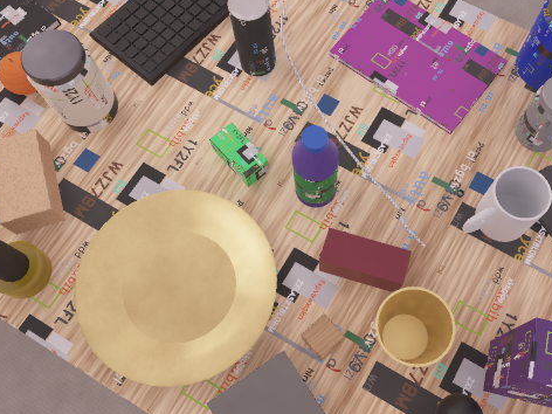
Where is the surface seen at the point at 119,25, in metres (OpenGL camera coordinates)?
(-0.231, 0.272, -0.904)

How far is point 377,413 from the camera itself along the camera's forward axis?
692 millimetres

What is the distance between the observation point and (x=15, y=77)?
2.761 feet

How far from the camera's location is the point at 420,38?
2.843 ft

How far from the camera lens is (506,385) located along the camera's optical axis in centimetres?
60.0

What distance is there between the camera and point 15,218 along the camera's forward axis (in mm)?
769

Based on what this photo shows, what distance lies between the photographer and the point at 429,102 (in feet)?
2.71

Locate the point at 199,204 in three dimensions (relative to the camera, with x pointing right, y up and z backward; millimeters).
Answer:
(-100, 3, -789)

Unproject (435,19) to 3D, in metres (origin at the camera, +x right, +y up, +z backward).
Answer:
(0.243, 0.285, -0.877)

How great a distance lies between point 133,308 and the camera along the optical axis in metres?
0.76

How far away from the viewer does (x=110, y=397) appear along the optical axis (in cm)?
139.7

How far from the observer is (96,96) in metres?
0.80
